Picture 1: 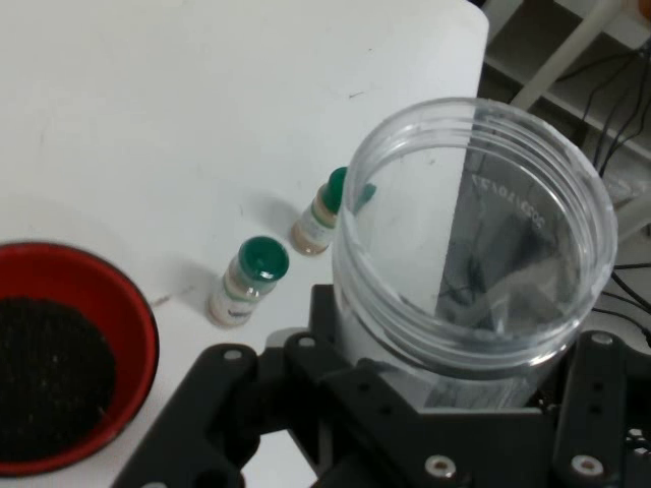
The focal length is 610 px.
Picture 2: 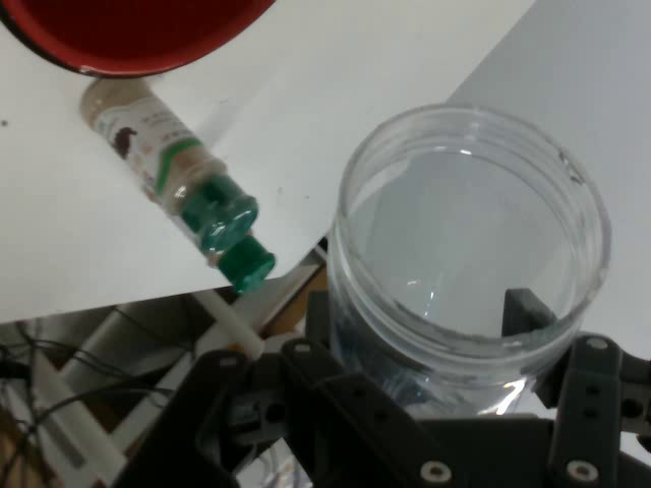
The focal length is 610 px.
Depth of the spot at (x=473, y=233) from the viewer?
Around 0.19 m.
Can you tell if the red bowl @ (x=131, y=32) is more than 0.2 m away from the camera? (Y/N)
Y
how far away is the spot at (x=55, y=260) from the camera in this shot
Looks like 0.41 m.
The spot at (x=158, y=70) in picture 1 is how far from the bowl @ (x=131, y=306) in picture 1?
Looks like 0.27 m.
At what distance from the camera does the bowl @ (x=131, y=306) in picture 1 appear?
Depth: 0.43 m.
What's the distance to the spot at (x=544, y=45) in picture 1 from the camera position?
The camera is 1.44 m from the spot at (x=544, y=45) in picture 1.
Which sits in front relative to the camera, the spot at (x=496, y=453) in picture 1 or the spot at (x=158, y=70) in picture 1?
Looks like the spot at (x=496, y=453) in picture 1.
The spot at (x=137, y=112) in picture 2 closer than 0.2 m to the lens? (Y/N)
N
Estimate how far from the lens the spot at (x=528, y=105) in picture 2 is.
It's 1.07 m away.
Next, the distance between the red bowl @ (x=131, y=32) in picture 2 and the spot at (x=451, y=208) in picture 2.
About 0.14 m apart.
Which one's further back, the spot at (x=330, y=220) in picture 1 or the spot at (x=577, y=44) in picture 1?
The spot at (x=577, y=44) in picture 1.
